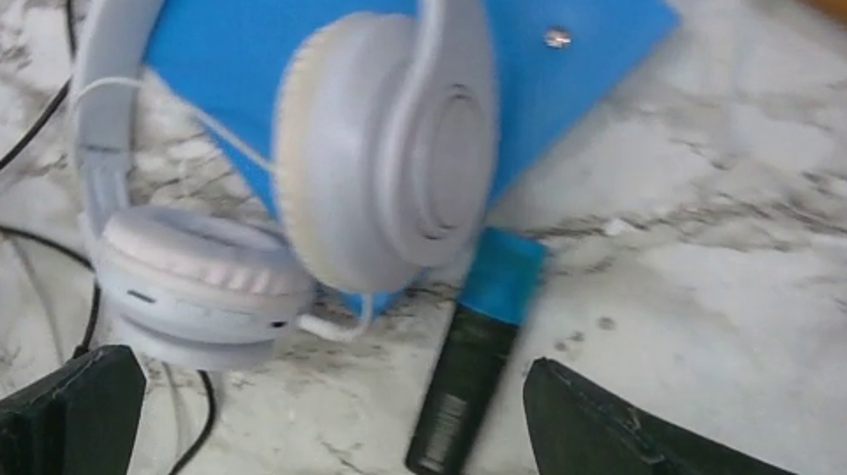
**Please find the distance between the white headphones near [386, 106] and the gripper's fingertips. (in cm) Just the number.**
8.6

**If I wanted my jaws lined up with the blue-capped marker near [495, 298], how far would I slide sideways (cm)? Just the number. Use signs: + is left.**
-6.2

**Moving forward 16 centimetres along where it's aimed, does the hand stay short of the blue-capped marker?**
No.

